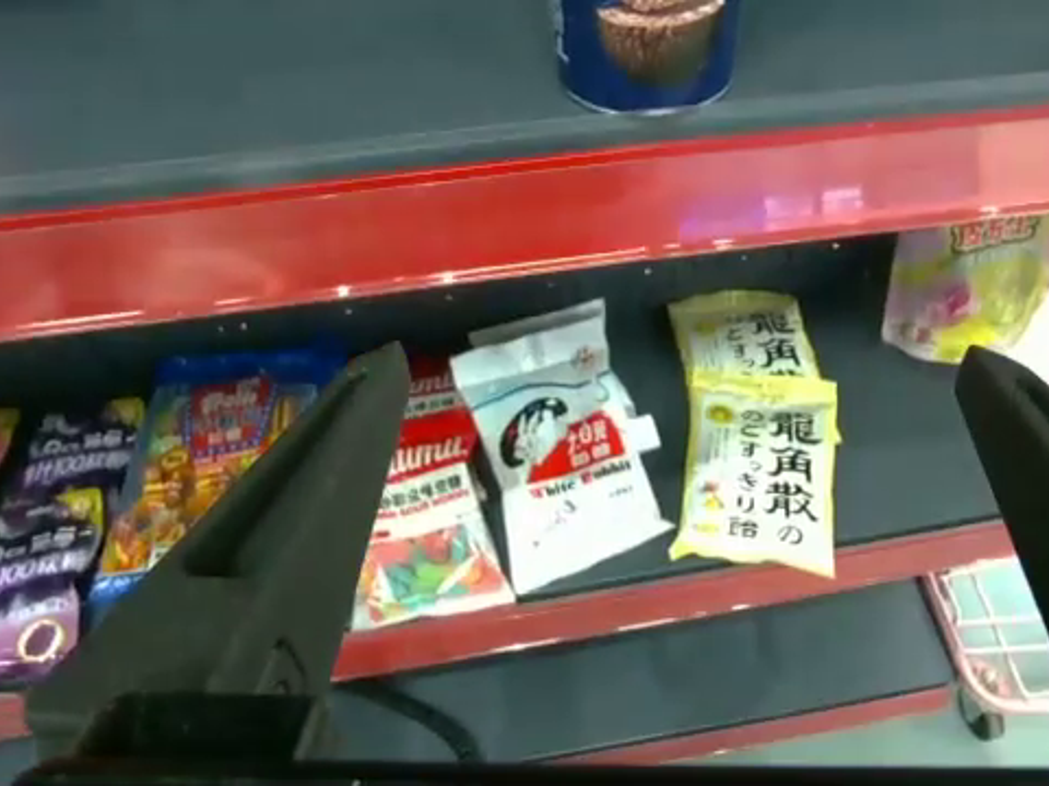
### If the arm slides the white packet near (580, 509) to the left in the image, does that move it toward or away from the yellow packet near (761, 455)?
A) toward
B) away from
B

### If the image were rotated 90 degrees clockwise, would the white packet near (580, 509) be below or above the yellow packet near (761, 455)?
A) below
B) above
B

